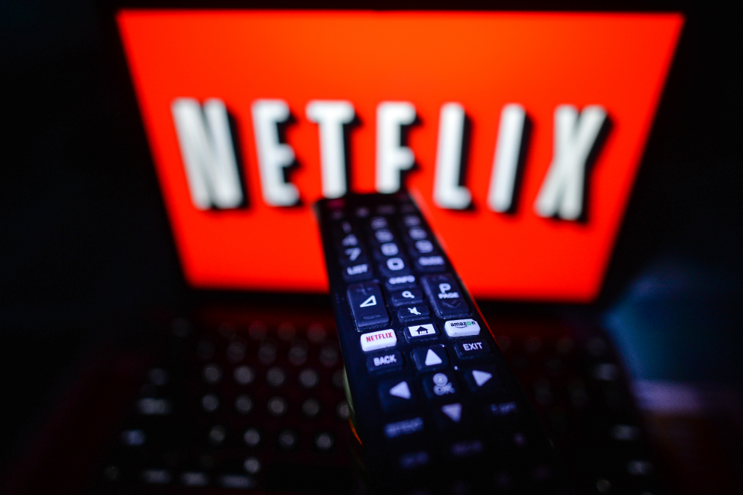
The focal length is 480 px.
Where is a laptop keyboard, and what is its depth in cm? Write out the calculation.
Position in the image: (305, 429)
Edge pixels: (127, 415), (630, 406)
Span in the image = √((630 - 127)² + (415 - 406)²) = 503 px
Real span ≈ 26.6 cm
Distance = focal length × real span / span in the image = 480 × 26.6 / 503 = 25.4 cm
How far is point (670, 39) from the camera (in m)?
0.23
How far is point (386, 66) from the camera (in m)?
0.25
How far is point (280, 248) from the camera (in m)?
0.31
